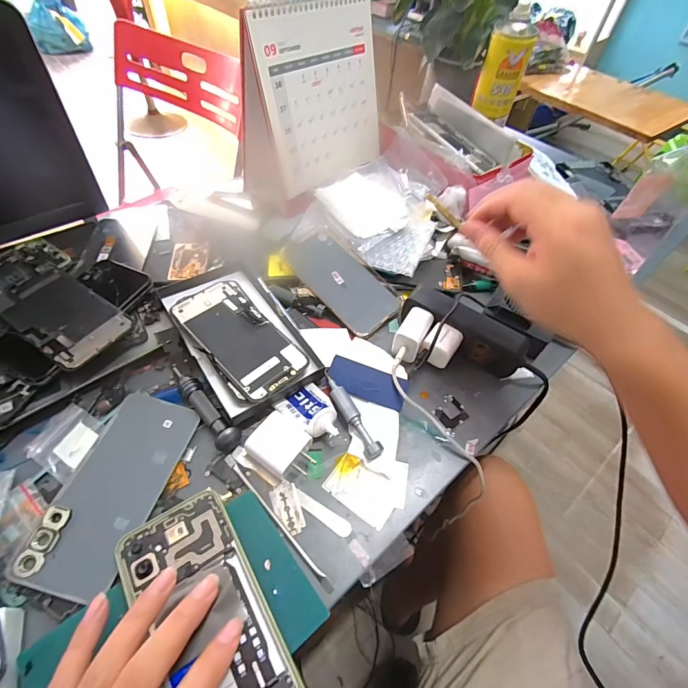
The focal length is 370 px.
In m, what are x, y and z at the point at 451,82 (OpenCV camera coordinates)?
(0.189, -0.462, 0.651)

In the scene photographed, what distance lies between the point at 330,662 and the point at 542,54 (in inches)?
65.28

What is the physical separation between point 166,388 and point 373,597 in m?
0.776

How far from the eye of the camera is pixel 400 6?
0.636m

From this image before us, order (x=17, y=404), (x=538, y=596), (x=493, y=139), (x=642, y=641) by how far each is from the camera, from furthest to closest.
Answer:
(x=642, y=641) > (x=493, y=139) > (x=538, y=596) > (x=17, y=404)

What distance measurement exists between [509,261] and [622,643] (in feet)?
3.531

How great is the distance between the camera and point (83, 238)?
0.445m

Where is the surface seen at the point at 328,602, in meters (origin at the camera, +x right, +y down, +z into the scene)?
(-0.011, 0.190, 0.271)

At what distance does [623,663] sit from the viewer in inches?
32.82

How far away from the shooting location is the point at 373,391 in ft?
1.210

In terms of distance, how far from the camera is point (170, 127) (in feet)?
7.426

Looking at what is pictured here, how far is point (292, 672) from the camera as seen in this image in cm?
22.9

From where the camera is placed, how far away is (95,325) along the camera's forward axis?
0.353m

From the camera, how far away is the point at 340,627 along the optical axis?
830 mm

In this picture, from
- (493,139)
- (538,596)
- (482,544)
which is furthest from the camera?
(493,139)

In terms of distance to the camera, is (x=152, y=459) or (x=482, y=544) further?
(x=482, y=544)

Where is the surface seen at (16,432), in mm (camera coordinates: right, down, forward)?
(-286, 77, 321)

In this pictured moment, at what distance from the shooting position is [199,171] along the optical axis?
243.9cm

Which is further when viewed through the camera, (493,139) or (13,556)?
(493,139)

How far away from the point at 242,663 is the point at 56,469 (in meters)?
0.216

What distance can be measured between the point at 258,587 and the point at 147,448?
14.9cm

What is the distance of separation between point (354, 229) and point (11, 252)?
1.290 feet

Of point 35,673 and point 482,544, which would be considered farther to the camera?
point 482,544
